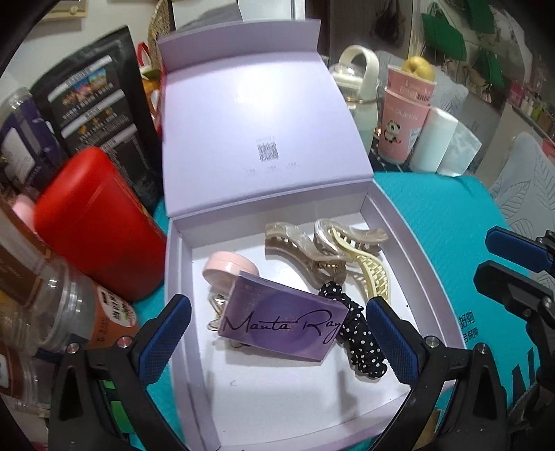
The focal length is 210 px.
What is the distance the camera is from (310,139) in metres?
0.21

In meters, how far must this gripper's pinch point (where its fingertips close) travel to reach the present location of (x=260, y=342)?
0.05

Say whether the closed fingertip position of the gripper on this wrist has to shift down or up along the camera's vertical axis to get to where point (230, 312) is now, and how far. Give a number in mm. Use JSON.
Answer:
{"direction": "down", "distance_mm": 19}

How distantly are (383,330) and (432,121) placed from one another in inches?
13.78

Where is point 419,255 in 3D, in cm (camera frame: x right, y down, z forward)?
(13.4, 1.9, 16.5)

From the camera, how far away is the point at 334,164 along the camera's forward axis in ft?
0.69

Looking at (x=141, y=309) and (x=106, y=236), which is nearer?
(x=106, y=236)

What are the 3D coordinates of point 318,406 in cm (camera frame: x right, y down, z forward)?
(3.7, 14.9, 13.9)

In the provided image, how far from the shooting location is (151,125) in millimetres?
205

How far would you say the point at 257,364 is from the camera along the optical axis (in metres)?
0.16

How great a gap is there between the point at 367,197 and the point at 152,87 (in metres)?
0.47

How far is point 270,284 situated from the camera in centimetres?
14.3

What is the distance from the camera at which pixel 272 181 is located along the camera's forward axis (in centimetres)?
20.3

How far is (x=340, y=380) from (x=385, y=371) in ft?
0.14

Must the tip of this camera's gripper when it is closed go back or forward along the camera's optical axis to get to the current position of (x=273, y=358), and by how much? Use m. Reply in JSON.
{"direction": "forward", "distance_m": 0.037}

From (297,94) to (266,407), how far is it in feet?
1.08

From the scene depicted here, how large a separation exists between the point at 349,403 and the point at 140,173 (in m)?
0.34

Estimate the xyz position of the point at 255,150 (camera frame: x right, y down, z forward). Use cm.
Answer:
(-2.1, -8.6, 20.5)

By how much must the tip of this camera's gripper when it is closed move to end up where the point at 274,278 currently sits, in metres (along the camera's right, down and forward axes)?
(-0.002, 0.010, 0.083)

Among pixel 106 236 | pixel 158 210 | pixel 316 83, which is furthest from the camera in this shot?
pixel 158 210

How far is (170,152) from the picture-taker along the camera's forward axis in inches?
7.76

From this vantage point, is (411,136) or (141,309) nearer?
(141,309)

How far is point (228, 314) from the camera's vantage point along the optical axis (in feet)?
0.46

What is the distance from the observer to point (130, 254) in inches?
6.54

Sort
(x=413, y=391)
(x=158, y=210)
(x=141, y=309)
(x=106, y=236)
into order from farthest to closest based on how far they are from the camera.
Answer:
(x=158, y=210) → (x=141, y=309) → (x=106, y=236) → (x=413, y=391)

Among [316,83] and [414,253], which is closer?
[414,253]

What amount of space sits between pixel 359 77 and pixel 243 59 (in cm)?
16.0
